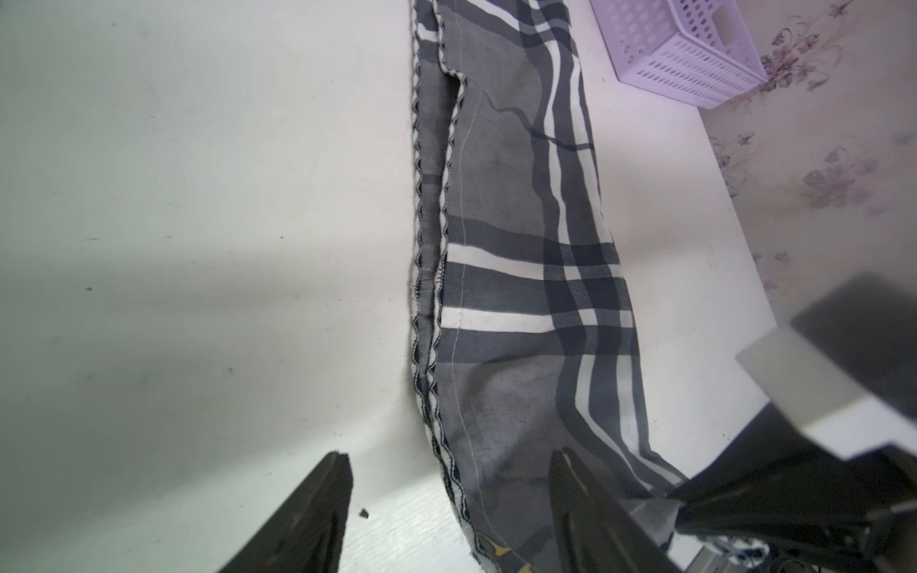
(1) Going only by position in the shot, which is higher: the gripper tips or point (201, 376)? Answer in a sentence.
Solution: Point (201, 376) is higher in the shot.
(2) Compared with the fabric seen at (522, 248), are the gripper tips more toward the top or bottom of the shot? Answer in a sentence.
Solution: The gripper tips are closer to the bottom edge than the fabric seen at (522, 248).
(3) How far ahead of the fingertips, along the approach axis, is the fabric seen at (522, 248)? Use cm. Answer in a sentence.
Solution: The axial distance from the jaws to the fabric seen at (522, 248) is 18.5 cm.
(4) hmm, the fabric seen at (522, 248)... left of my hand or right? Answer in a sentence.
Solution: In this image, the fabric seen at (522, 248) sits on the gripper's right.
